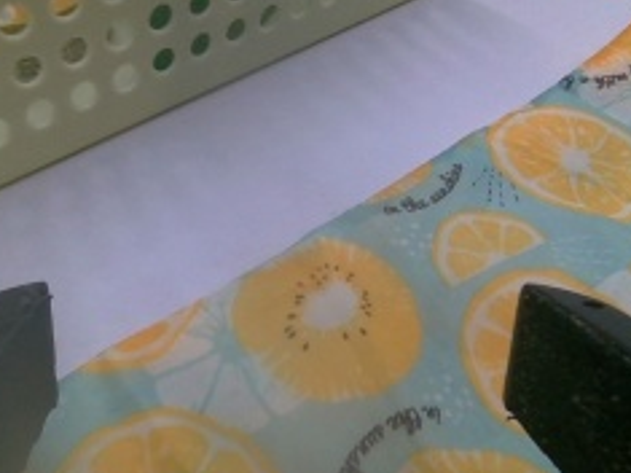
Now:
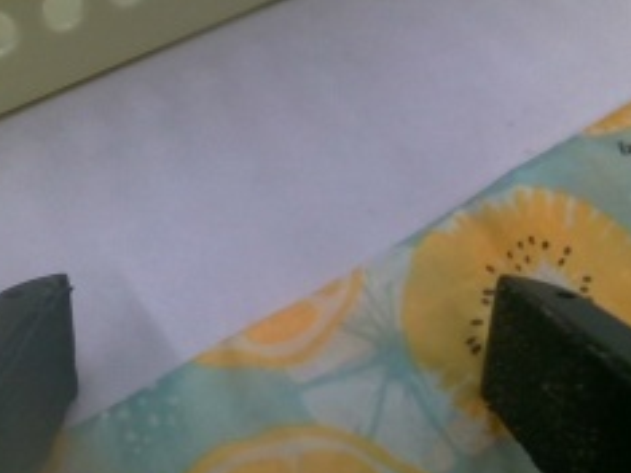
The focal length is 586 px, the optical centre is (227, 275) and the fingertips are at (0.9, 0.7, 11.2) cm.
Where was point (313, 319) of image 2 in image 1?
[164, 332]
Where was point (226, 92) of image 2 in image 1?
[120, 183]
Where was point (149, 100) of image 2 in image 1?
[62, 192]
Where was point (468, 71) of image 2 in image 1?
[293, 158]
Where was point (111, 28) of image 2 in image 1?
[31, 143]
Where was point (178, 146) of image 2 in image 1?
[85, 221]
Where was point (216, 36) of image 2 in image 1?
[113, 142]
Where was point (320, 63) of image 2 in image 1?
[190, 157]
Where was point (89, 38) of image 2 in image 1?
[15, 152]
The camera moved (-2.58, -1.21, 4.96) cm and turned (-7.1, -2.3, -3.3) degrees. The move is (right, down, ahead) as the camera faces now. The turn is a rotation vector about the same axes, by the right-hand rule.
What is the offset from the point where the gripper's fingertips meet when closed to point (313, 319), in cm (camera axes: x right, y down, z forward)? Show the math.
In image 1: (164, 332)
Lens distortion: small
With the camera's turn undone = (164, 332) rotated by (7.1, 2.3, 3.3) degrees = (187, 256)
Shift in x = 187 - 313 = -126 px
Pixels from centre = 187 - 227 = -40 px
Depth = (focal length * move right - pixels from centre * move ahead) / shift = (586 * (-2.58) - (-40) * 4.96) / (-126) = (-1511.88 - (-198.4)) / (-126) = -1313.48 / (-126) = 10.4 cm
Right of the camera = (x - centre x) * depth / focal length = (313 - 227) * 10.4 / 586 = 1.5 cm
Down from the camera = (y - centre y) * depth / focal length = (319 - 275) * 10.4 / 586 = 0.8 cm
Offset = (right, down, depth) - fingertips = (1.5, 0.8, 10.4) - (0.9, 0.7, 11.2) = (0.6, 0.1, -0.8) cm
Between the fingers? yes
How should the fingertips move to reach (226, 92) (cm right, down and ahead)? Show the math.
In image 1: (120, 183)
Lens distortion: small
With the camera's turn undone = (120, 183) rotated by (7.1, 2.3, 3.3) degrees = (149, 102)
Shift in x = 149 - 226 = -77 px
Pixels from centre = 149 - 227 = -78 px
Depth = (focal length * move right - pixels from centre * move ahead) / shift = (586 * (-2.58) - (-78) * 4.96) / (-77) = (-1511.88 - (-386.88)) / (-77) = -1125 / (-77) = 14.6 cm
Right of the camera = (x - centre x) * depth / focal length = (226 - 227) * 14.6 / 586 = 0.0 cm
Down from the camera = (y - centre y) * depth / focal length = (92 - 275) * 14.6 / 586 = -4.6 cm
Offset = (right, down, depth) - fingertips = (0.0, -4.6, 14.6) - (0.9, 0.7, 11.2) = (-0.9, -5.3, 3.4) cm
Between the fingers? no
